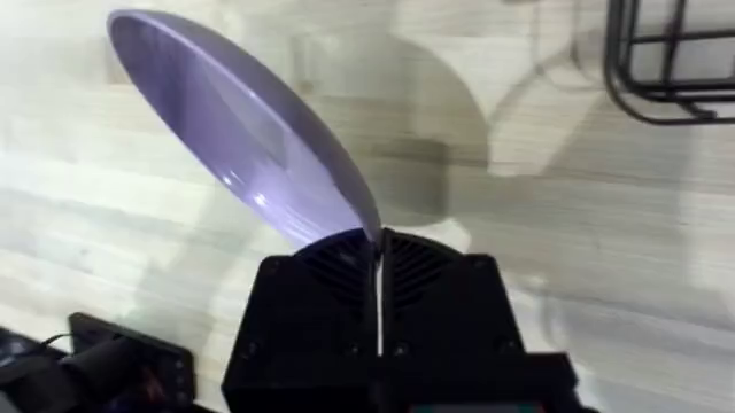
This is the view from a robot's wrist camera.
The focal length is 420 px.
Give me the range from the camera to the spot at pixel (178, 309). Give it in cm. 46.7
Give me the range from the camera to the spot at pixel (637, 189). Give it in cm. 27.1
Give me the range from the camera to the spot at pixel (293, 38). Give it in cm. 34.3
Give me the range from the camera to the spot at pixel (187, 317). Give it in cm. 46.5
